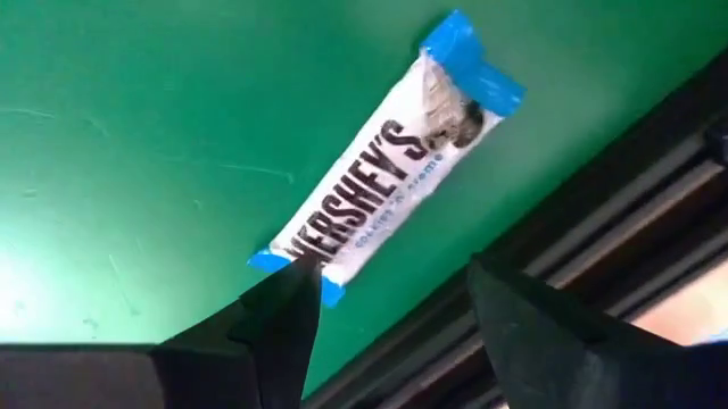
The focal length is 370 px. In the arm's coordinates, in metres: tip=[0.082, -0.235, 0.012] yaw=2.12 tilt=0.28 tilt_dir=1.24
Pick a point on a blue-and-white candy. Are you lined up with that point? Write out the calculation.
Blue-and-white candy: at (381, 170)
Going straight down, the gripper lands at: (387, 237)
Error right in the image: about -0.002 m
Error up in the image: about 0.025 m
Image right, in the arm's axes = (cos(yaw), sin(yaw)) = (cos(2.12), sin(2.12)) = (-0.522, 0.853)
Image up, in the arm's axes = (-sin(yaw), cos(yaw)) = (-0.853, -0.522)
Move = error right * image right + error up * image up = -0.002 * (-0.522, 0.853) + 0.025 * (-0.853, -0.522) = (-0.020, -0.015) m
New position = tip + move = (0.082, -0.235) + (-0.020, -0.015) = (0.062, -0.250) m
Distance to move = sqrt((-0.020)^2 + (-0.015)^2) = 0.025 m
Lined up (within 0.02 m)? 0.025 >= 0.02, so no
